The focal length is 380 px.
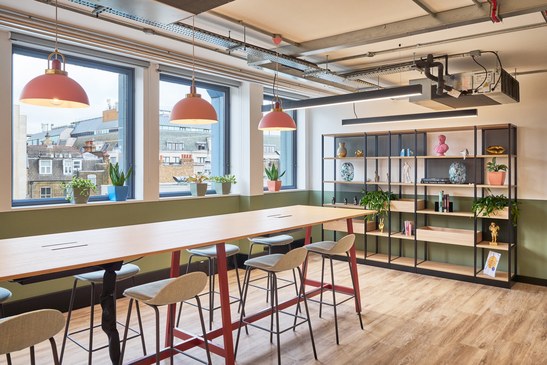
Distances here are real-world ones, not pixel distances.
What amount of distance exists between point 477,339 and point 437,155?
2.89m

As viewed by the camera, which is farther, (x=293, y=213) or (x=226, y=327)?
(x=293, y=213)

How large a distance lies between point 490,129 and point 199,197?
13.3ft

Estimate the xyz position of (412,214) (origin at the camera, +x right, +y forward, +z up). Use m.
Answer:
(2.18, 6.01, -0.50)

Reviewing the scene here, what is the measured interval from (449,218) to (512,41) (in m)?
2.67

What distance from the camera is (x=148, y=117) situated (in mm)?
4656

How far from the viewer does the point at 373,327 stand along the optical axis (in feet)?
11.8

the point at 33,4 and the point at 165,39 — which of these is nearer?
the point at 33,4

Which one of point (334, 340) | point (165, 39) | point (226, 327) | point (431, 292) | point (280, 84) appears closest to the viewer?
point (226, 327)

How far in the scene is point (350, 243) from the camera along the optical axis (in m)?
3.45

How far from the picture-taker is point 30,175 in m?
3.95

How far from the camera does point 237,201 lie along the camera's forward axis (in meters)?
5.78

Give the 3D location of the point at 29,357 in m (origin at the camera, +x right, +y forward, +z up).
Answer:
(-1.89, 2.96, -1.35)

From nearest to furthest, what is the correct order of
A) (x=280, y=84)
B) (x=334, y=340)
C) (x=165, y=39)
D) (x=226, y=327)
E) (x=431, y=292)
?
(x=226, y=327) → (x=334, y=340) → (x=165, y=39) → (x=431, y=292) → (x=280, y=84)

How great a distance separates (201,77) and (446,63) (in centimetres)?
306

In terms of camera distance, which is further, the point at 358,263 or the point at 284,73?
the point at 358,263

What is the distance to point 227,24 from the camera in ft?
11.7

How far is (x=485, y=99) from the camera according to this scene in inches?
170

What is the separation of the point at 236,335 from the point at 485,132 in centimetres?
426

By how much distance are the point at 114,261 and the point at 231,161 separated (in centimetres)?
393

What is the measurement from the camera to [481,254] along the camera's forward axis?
17.3ft

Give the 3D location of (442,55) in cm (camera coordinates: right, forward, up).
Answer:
(189, 428, 142)

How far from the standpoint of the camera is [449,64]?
4633mm
